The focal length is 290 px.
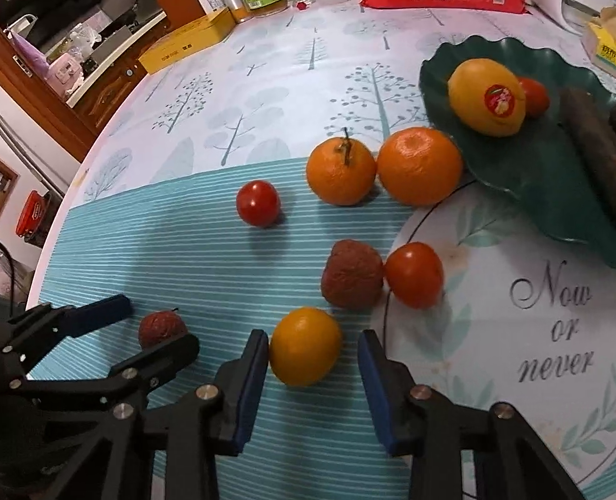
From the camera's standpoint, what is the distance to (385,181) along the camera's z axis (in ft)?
0.478

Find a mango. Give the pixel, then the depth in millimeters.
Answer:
[486, 97], 127 millimeters

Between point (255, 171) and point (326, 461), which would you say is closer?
point (326, 461)

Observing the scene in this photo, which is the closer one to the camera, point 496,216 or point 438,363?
point 438,363

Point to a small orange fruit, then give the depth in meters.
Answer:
(305,345), 0.112 meters

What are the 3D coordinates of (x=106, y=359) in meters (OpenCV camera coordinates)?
(-0.158, 0.083, 0.173)

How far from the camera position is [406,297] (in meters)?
0.121

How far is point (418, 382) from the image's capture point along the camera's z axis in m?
0.117

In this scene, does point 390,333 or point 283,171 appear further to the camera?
point 283,171

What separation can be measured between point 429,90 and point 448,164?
0.258 ft

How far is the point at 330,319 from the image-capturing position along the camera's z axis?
4.83 inches

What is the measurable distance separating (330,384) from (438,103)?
0.182 metres

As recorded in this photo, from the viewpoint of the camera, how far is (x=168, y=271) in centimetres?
18.8

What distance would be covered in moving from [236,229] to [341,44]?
253 millimetres

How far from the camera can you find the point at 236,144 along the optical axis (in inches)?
8.93

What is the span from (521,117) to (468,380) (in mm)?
155

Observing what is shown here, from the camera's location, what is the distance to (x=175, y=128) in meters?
0.278

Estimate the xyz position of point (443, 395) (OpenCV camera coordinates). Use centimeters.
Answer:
(4.1, 4.3, 7.2)

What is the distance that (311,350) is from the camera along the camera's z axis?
112mm

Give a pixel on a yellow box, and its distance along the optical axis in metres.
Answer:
[186, 47], 0.398 metres

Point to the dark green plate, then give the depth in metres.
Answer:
[500,164], 0.142 metres
